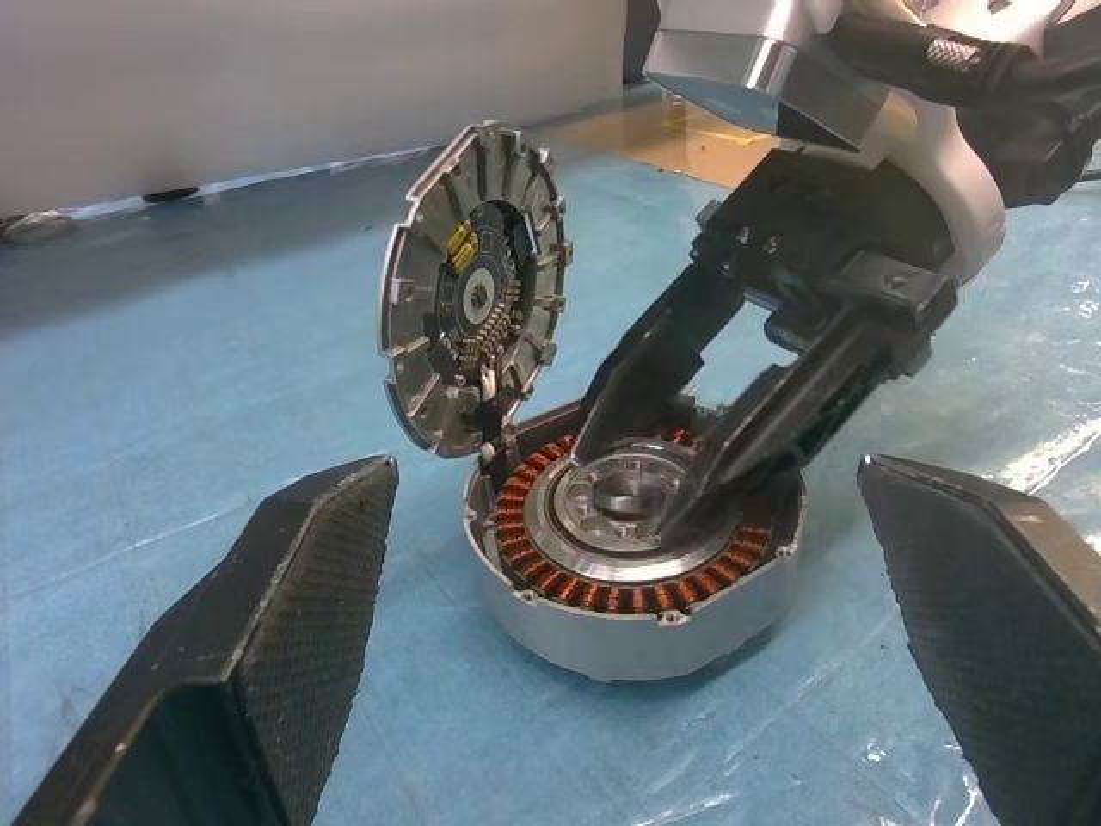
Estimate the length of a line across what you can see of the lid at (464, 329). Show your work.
Real size ≈ 8.7 cm
Endpoints: (439, 455), (505, 128)
Size in the image = sqrt((505 - 439)^2 + (455 - 128)^2) = 334 px
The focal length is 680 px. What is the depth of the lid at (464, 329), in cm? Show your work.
Depth = focal length * real size / size in the image = 680 * 8.7 / 334 = 17.7 cm
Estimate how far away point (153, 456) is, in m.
0.276
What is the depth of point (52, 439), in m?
0.292
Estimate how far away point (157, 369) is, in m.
0.340
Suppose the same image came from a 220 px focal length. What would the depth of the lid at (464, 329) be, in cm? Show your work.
Depth = focal length * real size / size in the image = 220 * 8.7 / 334 = 5.7 cm
